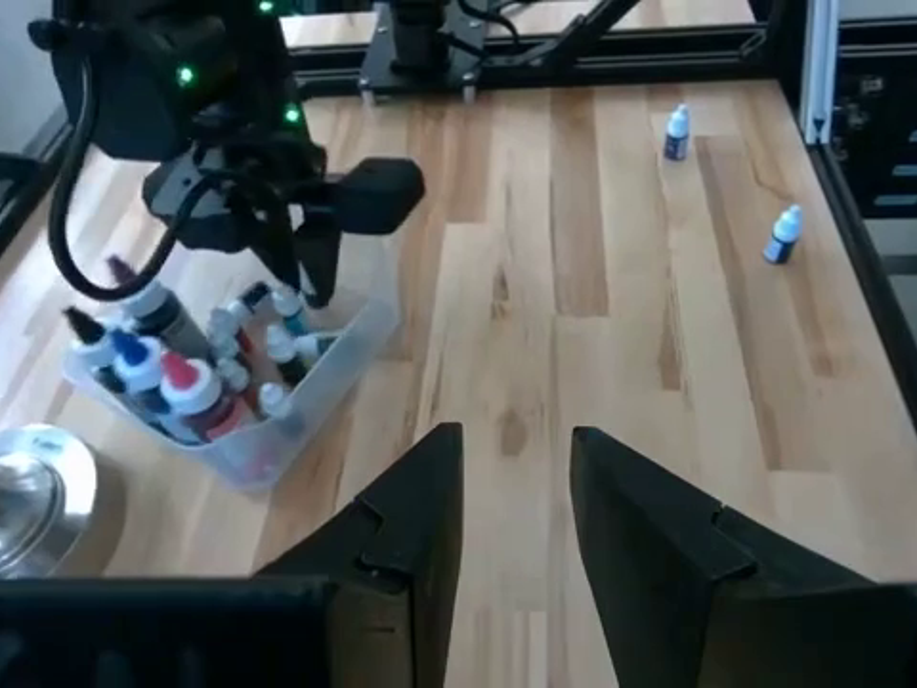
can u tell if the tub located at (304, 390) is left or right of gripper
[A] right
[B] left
[B]
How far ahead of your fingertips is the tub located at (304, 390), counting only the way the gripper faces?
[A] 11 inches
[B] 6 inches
[A]
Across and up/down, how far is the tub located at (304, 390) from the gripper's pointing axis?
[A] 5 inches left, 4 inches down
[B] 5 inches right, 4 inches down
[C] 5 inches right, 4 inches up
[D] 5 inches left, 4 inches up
[A]
